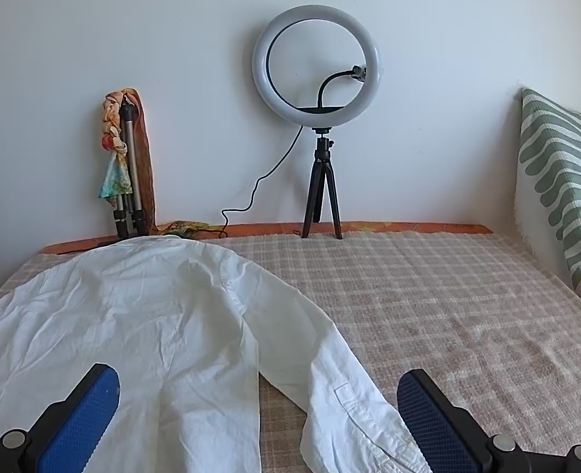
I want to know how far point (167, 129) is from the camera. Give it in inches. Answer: 25.3 in
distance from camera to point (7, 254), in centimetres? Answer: 68.2 cm
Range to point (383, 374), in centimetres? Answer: 33.7 cm
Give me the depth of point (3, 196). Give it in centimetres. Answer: 62.0 cm
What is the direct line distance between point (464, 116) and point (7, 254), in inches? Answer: 49.0 in
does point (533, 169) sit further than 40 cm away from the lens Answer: Yes
